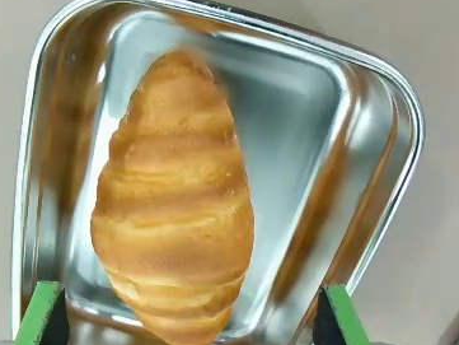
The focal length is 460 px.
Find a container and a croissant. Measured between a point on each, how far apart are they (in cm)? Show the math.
Container: pixel (383, 126), depth: about 15.8 cm
Croissant: pixel (174, 197), depth: about 16.9 cm
Difference across the image: about 8.0 cm
Depth difference = 16.9 - 15.8 = 1.1 cm
Straight-line distance = sqrt(difference across the image^2 + depth difference^2) = sqrt(8.0^2 + 1.1^2) = 8.1 cm
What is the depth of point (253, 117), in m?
0.191
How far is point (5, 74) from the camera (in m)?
0.191
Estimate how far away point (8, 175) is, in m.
0.212
